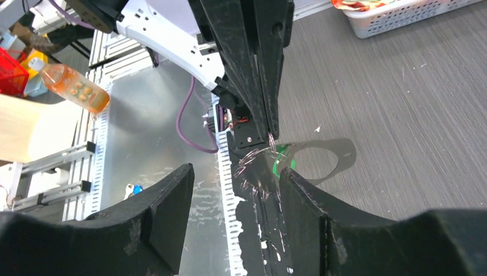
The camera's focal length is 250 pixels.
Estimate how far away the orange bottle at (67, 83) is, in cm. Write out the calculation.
Real size ≈ 7.7 cm
Edge pixels: (61, 96), (75, 70)
Size in pixels = √((75 − 61)² + (96 − 70)²) = 30 px
Distance from the camera = focal length × real size ÷ size in pixels = 250 × 7.7 ÷ 30 = 64.2 cm
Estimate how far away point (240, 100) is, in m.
0.48
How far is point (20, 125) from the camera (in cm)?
139.7
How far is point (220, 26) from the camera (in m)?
0.15
